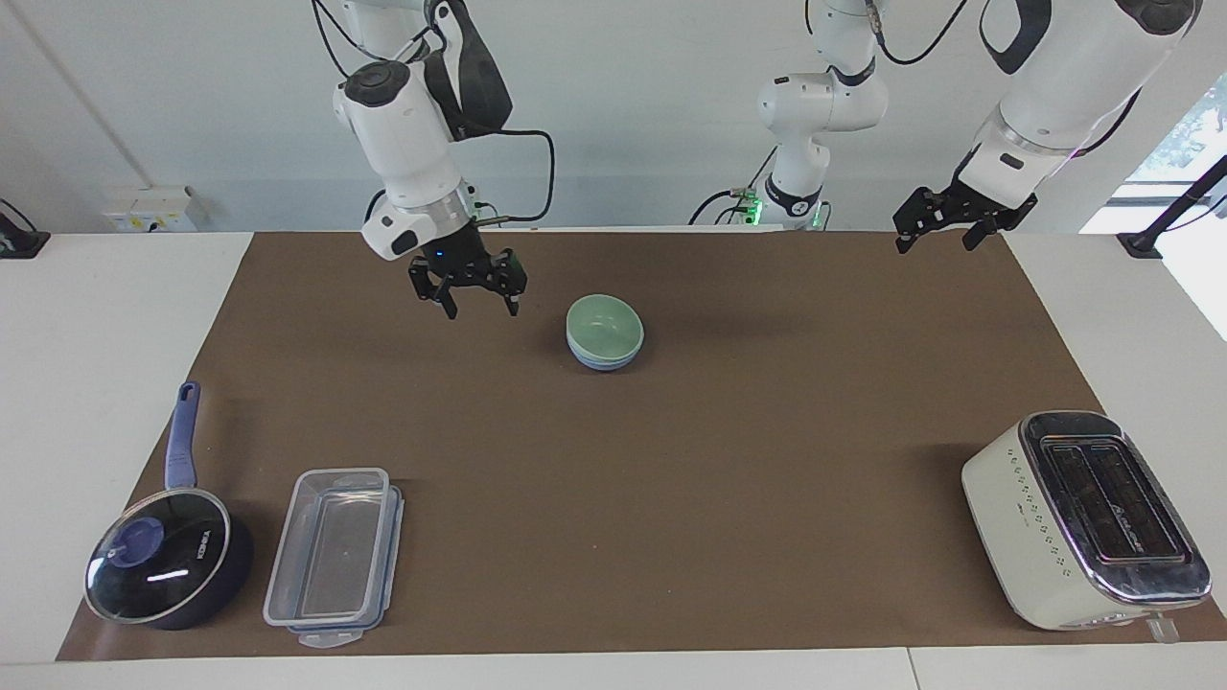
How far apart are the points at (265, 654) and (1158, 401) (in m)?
1.479
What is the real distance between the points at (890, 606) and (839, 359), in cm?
41.7
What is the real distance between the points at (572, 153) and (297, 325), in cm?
104.0
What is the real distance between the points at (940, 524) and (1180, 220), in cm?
89.4
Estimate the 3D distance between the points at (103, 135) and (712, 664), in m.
2.101
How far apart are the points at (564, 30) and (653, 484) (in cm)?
121.3
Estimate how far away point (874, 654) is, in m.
0.785
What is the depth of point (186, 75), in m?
1.570
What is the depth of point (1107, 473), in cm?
78.4
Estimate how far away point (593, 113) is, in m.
1.722
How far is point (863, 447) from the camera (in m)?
0.963
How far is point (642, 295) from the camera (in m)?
1.145
